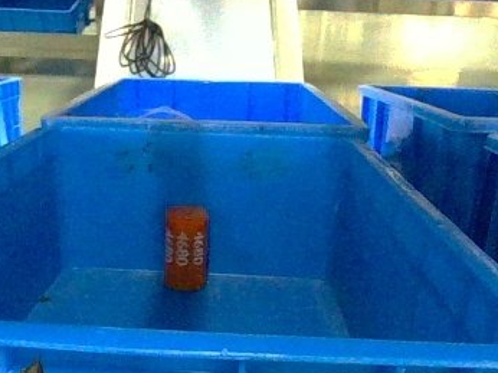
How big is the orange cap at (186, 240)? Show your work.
Actual size ≈ 8.5 cm
Edges: (185, 290), (187, 206)
Apparent size = √((187 − 185)² + (290 − 206)²) = 84 px
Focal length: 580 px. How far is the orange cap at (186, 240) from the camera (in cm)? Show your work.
Depth = focal length × actual size ÷ apparent size = 580 × 8.5 ÷ 84 = 58.7 cm
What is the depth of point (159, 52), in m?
1.273
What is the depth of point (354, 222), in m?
0.522
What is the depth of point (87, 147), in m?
0.588
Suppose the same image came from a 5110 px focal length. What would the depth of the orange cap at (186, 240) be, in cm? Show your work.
Depth = focal length × actual size ÷ apparent size = 5110 × 8.5 ÷ 84 = 517.1 cm
